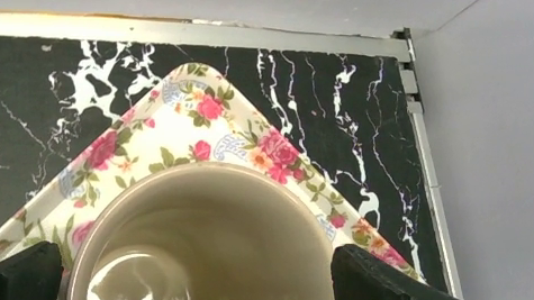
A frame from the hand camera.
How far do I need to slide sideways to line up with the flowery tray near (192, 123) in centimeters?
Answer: Left: 0.7cm.
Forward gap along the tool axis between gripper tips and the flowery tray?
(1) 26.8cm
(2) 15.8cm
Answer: 2
